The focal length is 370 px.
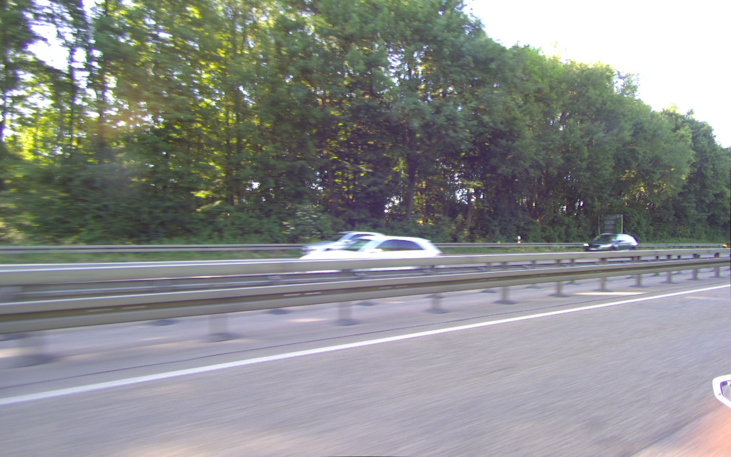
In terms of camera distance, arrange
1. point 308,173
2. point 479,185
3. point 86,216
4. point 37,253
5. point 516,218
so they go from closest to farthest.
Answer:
point 37,253 → point 86,216 → point 308,173 → point 479,185 → point 516,218

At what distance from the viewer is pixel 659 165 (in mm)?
43524

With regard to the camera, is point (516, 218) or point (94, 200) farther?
point (516, 218)

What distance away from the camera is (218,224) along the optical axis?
22.0 meters

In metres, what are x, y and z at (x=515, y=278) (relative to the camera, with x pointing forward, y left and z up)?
(8.11, -3.19, -0.98)

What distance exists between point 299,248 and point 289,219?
10.7ft

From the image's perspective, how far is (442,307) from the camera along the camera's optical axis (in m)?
7.21

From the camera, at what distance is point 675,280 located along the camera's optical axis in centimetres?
1168

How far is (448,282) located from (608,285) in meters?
6.57

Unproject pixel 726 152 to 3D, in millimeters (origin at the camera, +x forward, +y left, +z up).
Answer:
(59519, -56902, 12030)

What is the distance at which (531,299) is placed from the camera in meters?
8.15

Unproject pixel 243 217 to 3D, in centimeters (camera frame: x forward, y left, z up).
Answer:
(2283, 760, 80)

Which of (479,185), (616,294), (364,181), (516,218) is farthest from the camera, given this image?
(516,218)

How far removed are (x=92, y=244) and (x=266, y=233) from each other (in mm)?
8813

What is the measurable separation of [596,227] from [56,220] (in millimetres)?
48768

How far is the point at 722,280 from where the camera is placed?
38.2 ft

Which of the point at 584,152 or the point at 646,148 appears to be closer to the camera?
the point at 584,152

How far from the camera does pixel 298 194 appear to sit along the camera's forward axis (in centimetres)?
2449

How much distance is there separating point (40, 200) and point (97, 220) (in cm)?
234

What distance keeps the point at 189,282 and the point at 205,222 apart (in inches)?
662

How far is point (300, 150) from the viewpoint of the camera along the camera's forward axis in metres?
23.3

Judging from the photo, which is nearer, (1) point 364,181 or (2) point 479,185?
(1) point 364,181

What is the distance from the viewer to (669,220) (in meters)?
51.6
